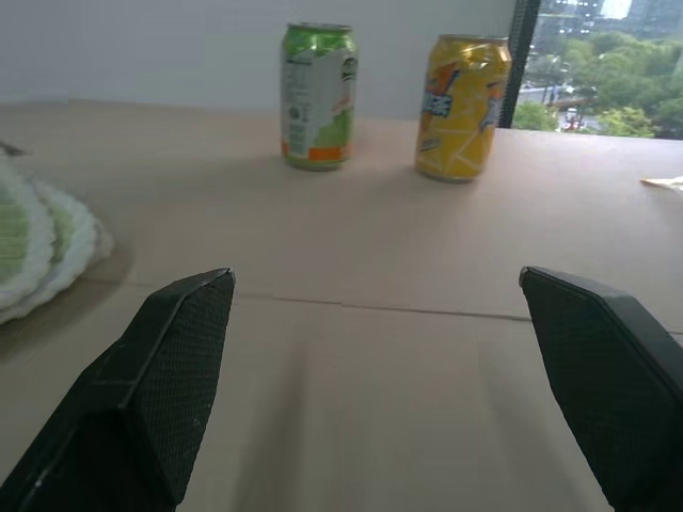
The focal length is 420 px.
Question: Looking at this photo, what's the depth of the surface at 618,249?
Answer: roughly 26.0 centimeters

Question: Work out how far the surface at 57,332 is from the camera's viewpoint.
Answer: roughly 17.6 centimeters

Question: Which has the larger distance to the camera, the surface at 667,255 or the surface at 442,81?
Answer: the surface at 442,81

Question: Quick one: depth of the surface at 537,218?
Answer: roughly 29.6 centimeters

Question: Estimate the camera's range to the surface at 355,368.
Answer: roughly 16.4 centimeters

Question: Depth to the surface at 302,431, please.
Answer: roughly 14.0 centimeters

Question: Based on this photo, what's the distance between the surface at 302,431 and the surface at 537,218?
Answer: roughly 23.3 centimeters

